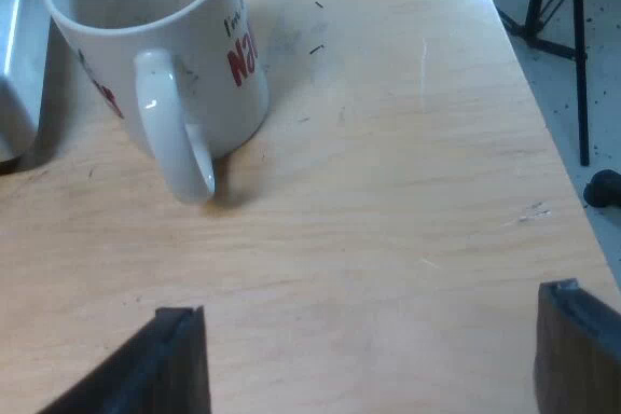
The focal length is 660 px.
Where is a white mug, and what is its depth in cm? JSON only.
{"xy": [151, 43], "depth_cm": 27.5}
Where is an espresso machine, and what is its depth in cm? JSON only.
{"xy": [16, 54], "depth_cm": 33.5}
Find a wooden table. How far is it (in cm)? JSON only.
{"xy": [367, 248], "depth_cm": 31.5}
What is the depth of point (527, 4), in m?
1.427
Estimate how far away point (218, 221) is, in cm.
32.9
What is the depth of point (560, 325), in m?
0.104
